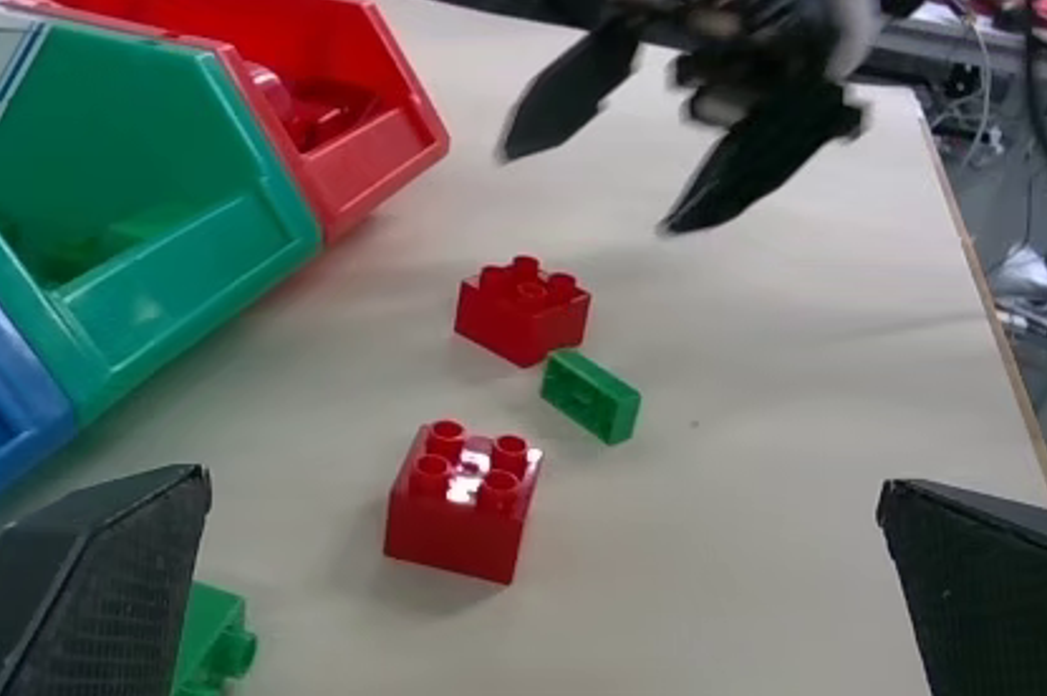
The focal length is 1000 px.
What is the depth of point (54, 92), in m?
0.299
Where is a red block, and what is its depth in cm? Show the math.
Pixel: (462, 490)
Opposite edges: (393, 482), (526, 513)
Span in the image = √((526 - 393)² + (513 - 482)²) = 137 px
Real span ≈ 3.0 cm
Depth = focal length × real span / span in the image = 1000 × 3.0 / 137 = 21.9 cm
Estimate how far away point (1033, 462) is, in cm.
30.6
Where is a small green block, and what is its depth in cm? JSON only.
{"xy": [215, 641], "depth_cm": 18.1}
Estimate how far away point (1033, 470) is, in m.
0.301
